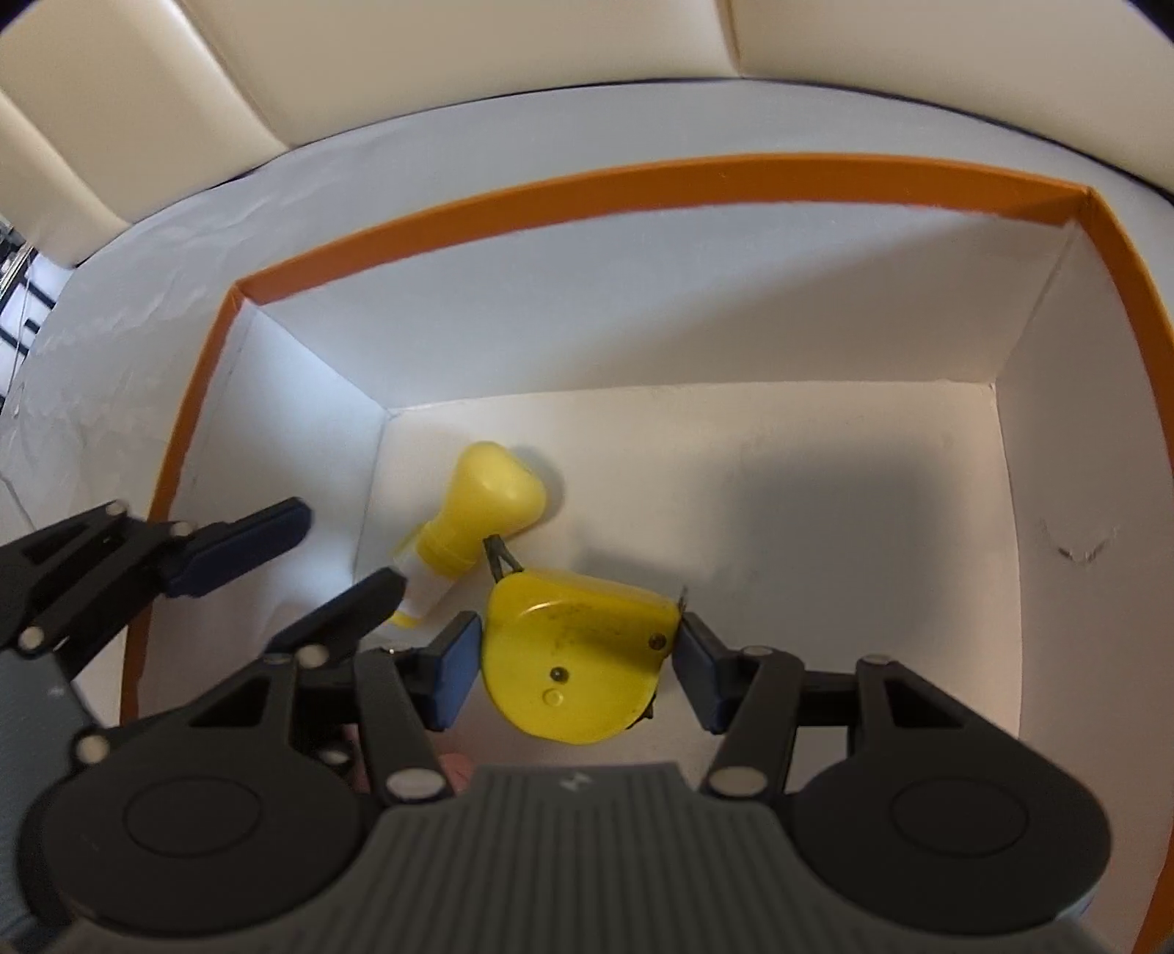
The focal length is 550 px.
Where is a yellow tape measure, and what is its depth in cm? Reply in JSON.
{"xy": [577, 657], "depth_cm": 12.7}
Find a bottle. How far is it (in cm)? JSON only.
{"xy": [478, 514], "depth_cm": 19.1}
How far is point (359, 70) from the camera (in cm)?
33.3
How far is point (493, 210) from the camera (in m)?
0.136
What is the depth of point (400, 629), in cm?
21.4
